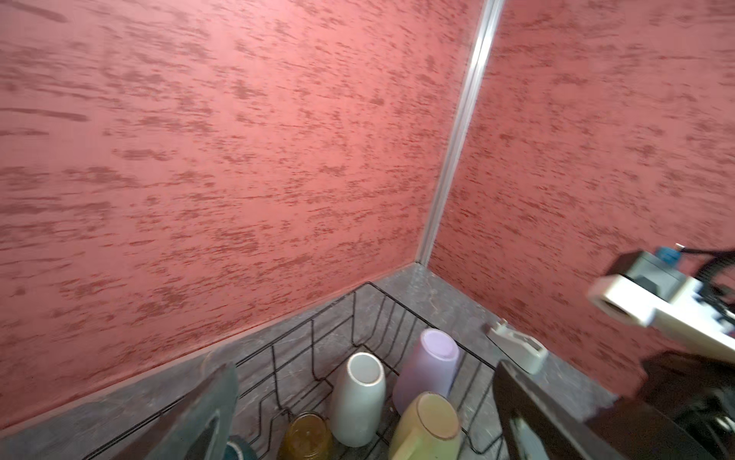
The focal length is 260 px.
- Which way, and how far, should the hand shift sideways to be centered on the lilac tumbler? A rough figure will do.
- 98 mm to the right
- 300 mm forward along the gripper axis — would that still leave it short of the lilac tumbler? Return a boolean.
- false
